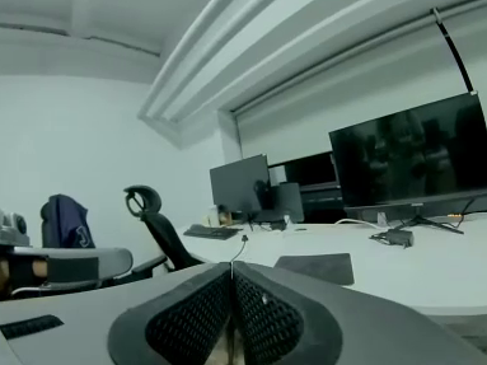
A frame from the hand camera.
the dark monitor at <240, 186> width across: 0.34m
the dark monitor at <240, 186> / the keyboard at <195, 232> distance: 0.44m
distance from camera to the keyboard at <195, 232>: 1.24m
